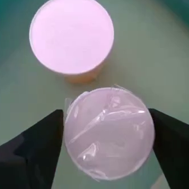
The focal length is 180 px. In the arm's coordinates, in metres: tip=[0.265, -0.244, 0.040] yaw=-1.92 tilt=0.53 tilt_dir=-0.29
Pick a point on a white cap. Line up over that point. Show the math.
White cap: pixel (108, 134)
Where the gripper would land: (109, 118)
Gap right in the image ≈ -0.002 m
Gap up in the image ≈ -0.007 m
Image right, in the arm's axes = (cos(yaw), sin(yaw)) = (cos(-1.92), sin(-1.92)) = (-0.342, -0.940)
Image up, in the arm's axes = (-sin(yaw), cos(yaw)) = (0.940, -0.342)
Move = gap right × image right + gap up × image up = -0.002 × (-0.342, -0.940) + (-0.007) × (0.940, -0.342) = (-0.006, 0.004) m
Target = tip + move = (0.265, -0.244) + (-0.006, 0.004) = (0.259, -0.240) m
Length of the move = √((-0.006)² + 0.004²) = 0.007 m
Lined up already (within 0.02 m)? 0.007 < 0.02, so yes
